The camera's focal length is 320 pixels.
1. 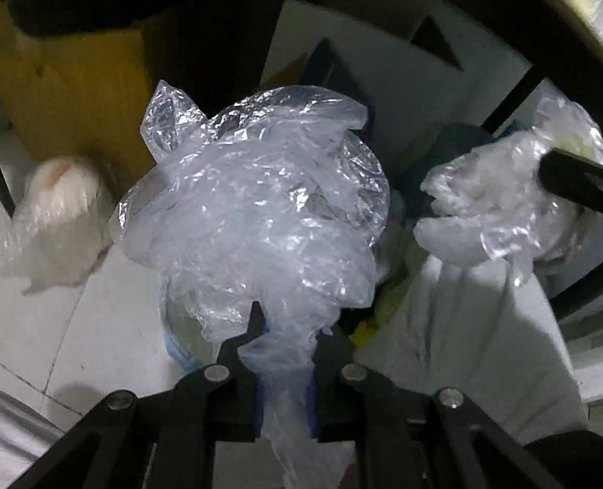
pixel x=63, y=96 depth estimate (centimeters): 38.0
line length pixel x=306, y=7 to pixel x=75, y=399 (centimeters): 86.8
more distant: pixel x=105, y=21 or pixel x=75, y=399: pixel x=75, y=399
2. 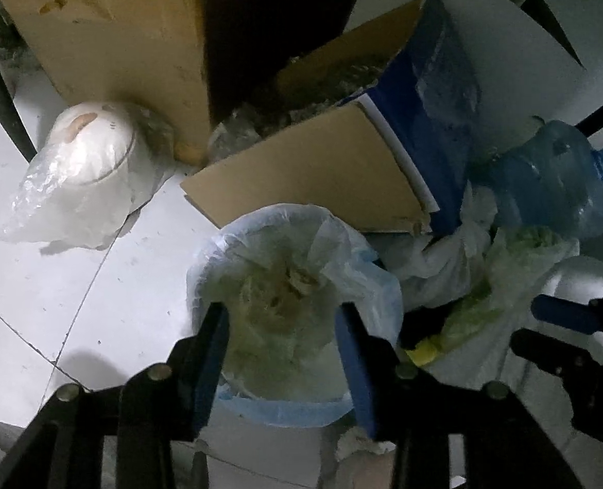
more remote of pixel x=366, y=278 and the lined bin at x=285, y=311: lined bin at x=285, y=311
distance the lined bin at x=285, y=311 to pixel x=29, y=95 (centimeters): 89.8
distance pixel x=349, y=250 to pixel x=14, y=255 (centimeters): 68.6
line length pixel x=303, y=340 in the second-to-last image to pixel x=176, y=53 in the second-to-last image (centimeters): 48.9
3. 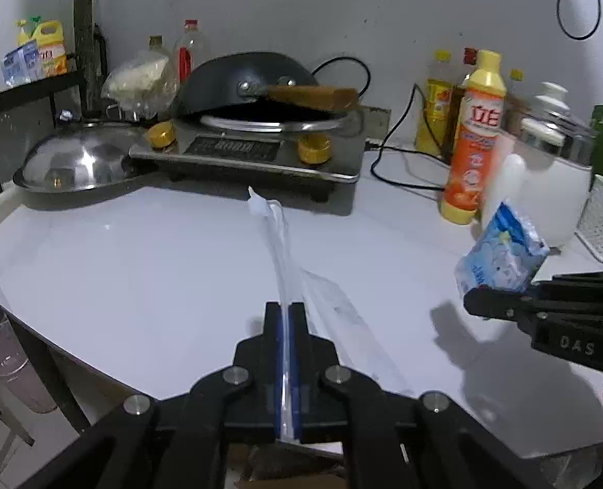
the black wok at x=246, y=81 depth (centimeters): 44.8
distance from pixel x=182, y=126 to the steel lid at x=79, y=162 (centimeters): 18.9
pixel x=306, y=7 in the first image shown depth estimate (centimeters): 41.2
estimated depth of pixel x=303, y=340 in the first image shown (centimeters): 9.5
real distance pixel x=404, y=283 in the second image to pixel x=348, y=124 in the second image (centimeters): 25.7
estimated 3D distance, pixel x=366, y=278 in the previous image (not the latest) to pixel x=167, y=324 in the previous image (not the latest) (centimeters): 38.8
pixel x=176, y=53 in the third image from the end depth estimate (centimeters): 40.1
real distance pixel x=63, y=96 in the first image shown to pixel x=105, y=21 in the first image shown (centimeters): 20.9
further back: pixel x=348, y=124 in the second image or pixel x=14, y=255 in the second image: pixel x=14, y=255 in the second image
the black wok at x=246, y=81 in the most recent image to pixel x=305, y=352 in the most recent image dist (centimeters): 46.7
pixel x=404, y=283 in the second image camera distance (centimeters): 41.4
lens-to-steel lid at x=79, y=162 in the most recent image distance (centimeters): 41.5
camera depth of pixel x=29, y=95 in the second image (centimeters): 56.1
